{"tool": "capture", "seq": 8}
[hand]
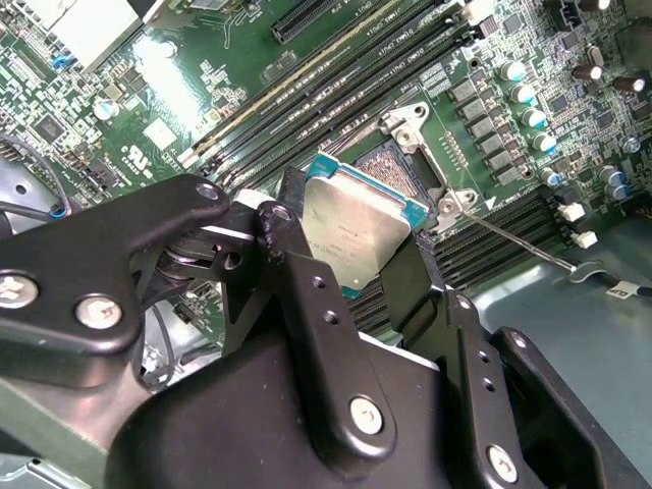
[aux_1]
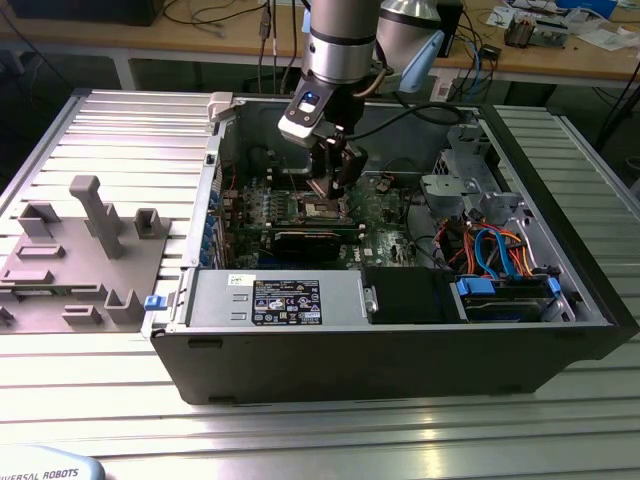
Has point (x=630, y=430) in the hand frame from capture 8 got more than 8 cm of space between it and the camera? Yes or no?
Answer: yes
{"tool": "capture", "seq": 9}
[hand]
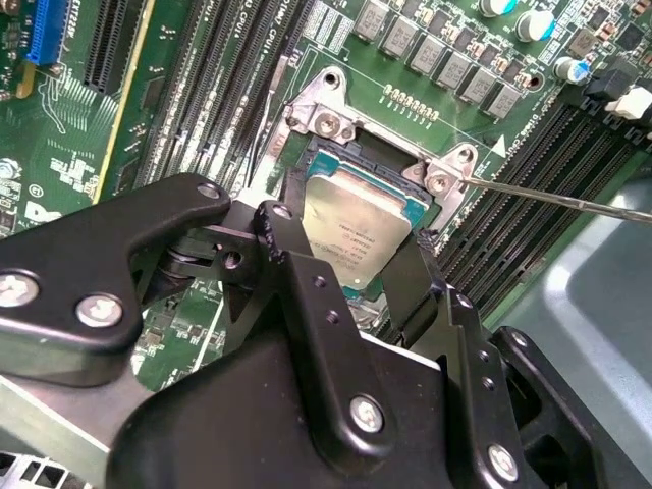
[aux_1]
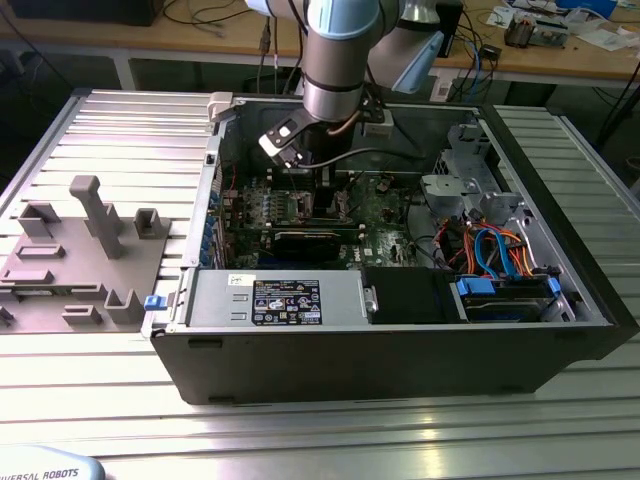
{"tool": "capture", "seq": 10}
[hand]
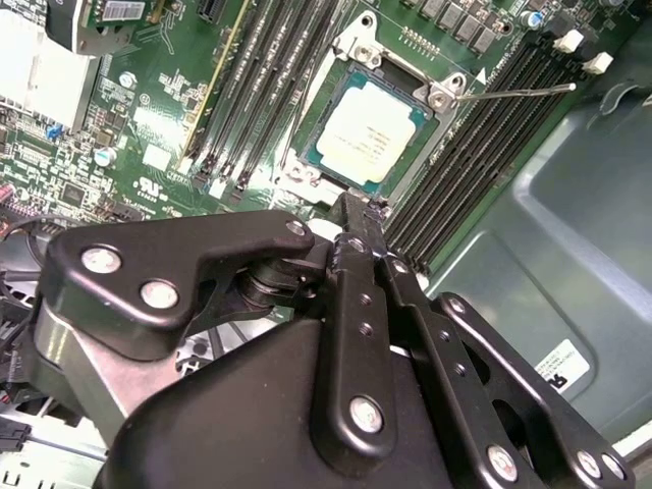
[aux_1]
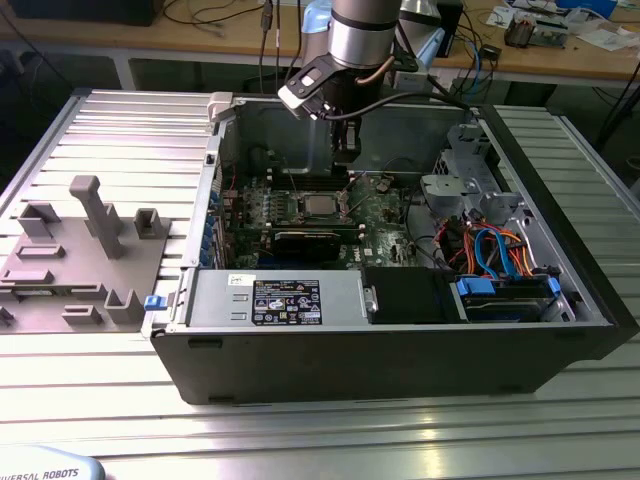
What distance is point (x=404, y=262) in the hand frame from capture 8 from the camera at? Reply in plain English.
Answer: I'd say 14.3 cm.
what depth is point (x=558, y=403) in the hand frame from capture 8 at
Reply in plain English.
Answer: Point (x=558, y=403) in the hand frame from capture 8 sits about 9.3 cm away.
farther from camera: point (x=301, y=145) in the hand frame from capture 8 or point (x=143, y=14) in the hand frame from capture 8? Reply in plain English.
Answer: point (x=301, y=145) in the hand frame from capture 8
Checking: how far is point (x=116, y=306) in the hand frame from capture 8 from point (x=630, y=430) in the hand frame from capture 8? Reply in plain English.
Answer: It comes to 18.8 cm.
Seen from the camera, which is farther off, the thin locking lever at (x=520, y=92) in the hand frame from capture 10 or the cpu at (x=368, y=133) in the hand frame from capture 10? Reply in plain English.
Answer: The cpu, it's more distant.
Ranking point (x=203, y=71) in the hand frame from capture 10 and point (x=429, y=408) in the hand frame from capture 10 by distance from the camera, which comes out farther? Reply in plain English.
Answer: The more distant is point (x=203, y=71) in the hand frame from capture 10.
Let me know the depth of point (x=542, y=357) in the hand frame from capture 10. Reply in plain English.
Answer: About 16.9 cm.
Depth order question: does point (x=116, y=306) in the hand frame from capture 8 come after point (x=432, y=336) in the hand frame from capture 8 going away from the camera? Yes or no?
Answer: no
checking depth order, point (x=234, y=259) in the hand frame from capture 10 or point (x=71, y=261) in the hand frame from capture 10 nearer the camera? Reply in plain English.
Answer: Going with point (x=71, y=261) in the hand frame from capture 10.
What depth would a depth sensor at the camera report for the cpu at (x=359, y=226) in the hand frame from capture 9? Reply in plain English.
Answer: Around 14.6 cm.
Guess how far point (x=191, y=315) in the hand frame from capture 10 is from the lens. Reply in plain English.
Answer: It's about 7.0 cm away.
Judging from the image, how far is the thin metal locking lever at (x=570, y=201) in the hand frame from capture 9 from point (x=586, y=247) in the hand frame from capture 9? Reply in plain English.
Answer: Around 7.7 cm.
